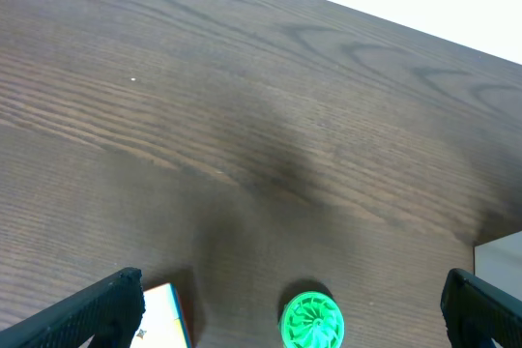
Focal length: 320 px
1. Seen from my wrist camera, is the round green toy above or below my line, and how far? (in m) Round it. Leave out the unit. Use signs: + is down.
+0.14
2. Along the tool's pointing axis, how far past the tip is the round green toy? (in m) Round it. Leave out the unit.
0.10
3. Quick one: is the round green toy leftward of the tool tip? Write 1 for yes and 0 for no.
0
